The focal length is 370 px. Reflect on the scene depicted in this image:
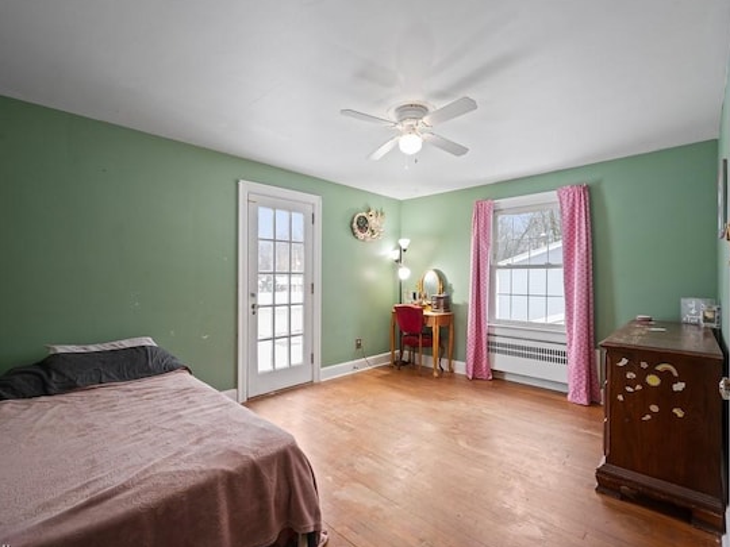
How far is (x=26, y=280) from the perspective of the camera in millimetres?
2550

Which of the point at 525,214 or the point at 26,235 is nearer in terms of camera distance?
the point at 26,235

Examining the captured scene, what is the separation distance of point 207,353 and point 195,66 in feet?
7.84

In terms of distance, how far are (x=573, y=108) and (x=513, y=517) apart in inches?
102

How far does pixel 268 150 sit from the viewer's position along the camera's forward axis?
11.4ft

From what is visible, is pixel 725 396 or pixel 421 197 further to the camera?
pixel 421 197

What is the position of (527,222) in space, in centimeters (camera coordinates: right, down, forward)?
(190, -60, 429)

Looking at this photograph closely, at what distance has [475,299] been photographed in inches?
177

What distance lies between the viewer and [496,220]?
14.9ft

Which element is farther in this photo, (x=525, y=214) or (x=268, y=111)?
(x=525, y=214)

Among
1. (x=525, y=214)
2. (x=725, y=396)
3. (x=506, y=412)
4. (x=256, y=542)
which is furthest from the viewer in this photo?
(x=525, y=214)

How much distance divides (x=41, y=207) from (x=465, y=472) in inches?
134

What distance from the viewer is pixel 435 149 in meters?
3.37

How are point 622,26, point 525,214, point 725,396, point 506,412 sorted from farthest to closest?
point 525,214 > point 506,412 > point 622,26 > point 725,396

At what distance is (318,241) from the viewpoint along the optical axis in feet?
14.3

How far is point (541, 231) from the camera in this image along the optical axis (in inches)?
164

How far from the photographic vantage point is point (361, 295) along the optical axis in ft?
16.1

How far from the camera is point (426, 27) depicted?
5.80ft

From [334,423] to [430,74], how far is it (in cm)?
270

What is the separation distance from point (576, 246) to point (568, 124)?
1391mm

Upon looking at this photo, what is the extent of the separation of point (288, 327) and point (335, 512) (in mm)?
2338

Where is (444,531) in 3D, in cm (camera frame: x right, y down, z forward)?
(39, 127, 180)

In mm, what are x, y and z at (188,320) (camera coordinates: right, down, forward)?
(-1589, 429, 3343)
